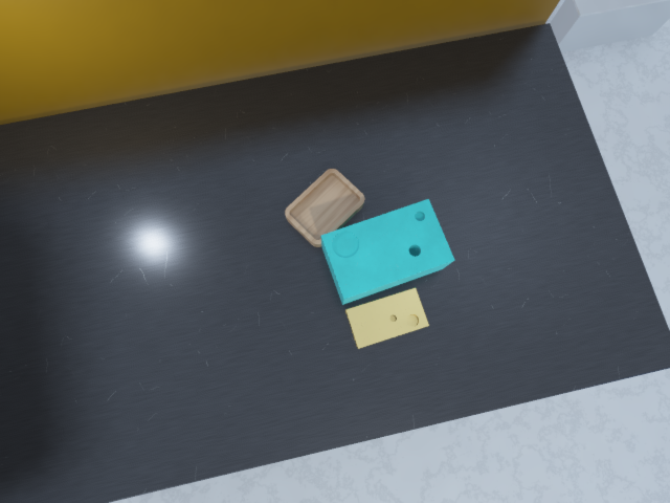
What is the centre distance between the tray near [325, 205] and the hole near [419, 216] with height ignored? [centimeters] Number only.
15.3
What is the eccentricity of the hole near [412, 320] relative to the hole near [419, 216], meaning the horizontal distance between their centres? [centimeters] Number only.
15.7
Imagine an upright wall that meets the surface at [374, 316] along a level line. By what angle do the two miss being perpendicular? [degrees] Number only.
0
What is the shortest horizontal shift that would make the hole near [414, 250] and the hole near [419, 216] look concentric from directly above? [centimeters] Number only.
5.6
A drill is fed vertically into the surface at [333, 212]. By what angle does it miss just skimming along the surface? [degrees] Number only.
90
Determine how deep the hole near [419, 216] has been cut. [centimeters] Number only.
0.7
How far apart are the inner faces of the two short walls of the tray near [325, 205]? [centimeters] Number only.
10.7
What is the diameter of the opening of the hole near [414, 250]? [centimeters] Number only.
1.9
